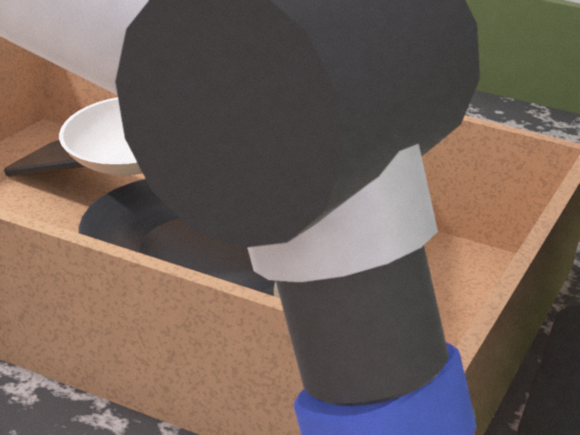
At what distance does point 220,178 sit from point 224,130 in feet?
0.064

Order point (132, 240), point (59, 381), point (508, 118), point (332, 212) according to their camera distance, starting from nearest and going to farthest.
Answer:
1. point (332, 212)
2. point (59, 381)
3. point (132, 240)
4. point (508, 118)

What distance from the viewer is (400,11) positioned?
421 millimetres

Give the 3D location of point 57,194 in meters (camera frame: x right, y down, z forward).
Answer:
(-0.223, -0.022, 1.093)

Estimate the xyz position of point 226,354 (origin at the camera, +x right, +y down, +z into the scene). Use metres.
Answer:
(-0.042, 0.091, 0.755)

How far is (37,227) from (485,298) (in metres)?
0.403

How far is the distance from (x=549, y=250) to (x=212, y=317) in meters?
0.288

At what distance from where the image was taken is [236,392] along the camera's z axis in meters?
0.764

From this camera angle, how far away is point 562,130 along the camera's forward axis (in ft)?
4.474

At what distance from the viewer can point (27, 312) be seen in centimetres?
82.0

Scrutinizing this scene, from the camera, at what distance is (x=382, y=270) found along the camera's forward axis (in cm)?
44.0

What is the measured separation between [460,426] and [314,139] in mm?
160

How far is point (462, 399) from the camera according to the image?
0.481 meters

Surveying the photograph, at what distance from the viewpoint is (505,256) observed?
3.478ft

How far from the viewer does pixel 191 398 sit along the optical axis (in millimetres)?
783

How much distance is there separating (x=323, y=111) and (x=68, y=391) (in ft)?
1.644

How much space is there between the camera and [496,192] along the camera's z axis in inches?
41.46

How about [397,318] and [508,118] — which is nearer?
[397,318]

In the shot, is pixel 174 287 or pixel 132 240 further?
pixel 132 240

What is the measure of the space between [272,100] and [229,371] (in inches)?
15.53

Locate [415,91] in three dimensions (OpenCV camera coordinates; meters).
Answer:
(0.046, -0.047, 0.422)

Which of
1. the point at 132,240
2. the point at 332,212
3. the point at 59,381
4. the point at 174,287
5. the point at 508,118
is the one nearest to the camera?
the point at 332,212

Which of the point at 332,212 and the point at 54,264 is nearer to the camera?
the point at 332,212
